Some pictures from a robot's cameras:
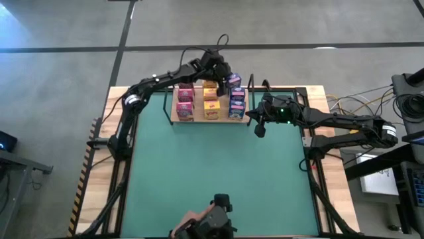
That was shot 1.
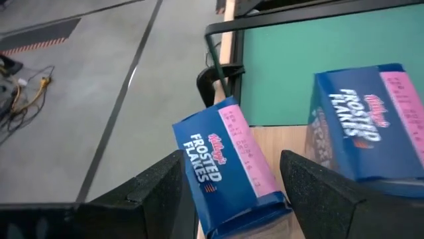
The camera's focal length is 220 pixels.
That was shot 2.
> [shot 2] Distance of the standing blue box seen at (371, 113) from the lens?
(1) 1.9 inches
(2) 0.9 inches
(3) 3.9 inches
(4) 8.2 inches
3
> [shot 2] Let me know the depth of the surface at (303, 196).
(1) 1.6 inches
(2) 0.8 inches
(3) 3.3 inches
3
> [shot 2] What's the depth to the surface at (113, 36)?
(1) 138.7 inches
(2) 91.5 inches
2
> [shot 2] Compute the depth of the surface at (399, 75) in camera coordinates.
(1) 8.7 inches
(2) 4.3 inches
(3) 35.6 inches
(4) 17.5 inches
2
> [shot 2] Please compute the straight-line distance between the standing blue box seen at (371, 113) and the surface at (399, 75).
1.2 inches
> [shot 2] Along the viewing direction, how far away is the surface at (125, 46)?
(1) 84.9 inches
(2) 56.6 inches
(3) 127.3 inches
1
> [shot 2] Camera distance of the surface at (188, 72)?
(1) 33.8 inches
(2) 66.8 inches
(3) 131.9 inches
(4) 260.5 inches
2
